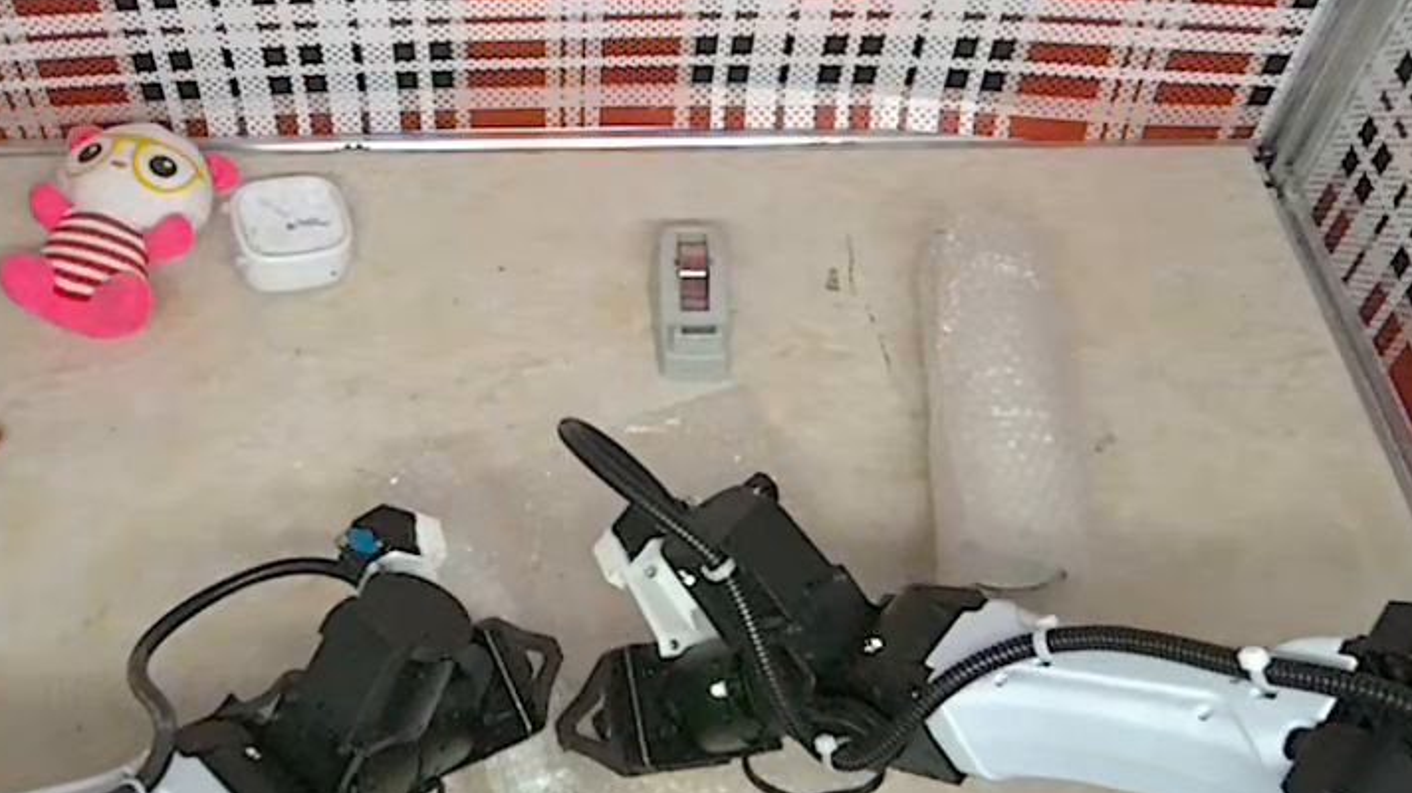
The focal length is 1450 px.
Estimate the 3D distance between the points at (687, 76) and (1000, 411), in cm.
43.8
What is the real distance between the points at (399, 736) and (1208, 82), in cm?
91.2
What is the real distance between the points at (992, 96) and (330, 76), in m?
0.575
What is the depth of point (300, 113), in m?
1.279
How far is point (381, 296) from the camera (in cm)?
114.9
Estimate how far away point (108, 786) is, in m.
0.570
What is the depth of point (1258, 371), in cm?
108.6
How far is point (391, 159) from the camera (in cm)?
129.0
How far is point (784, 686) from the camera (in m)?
0.677
